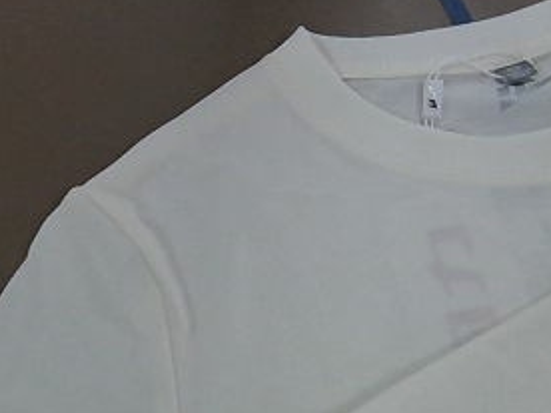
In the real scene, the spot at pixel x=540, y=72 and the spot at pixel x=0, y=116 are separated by 0.243 meters, point to point.
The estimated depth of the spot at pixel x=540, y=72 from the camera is 0.431 meters.
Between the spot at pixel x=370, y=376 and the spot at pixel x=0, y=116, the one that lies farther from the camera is the spot at pixel x=0, y=116.
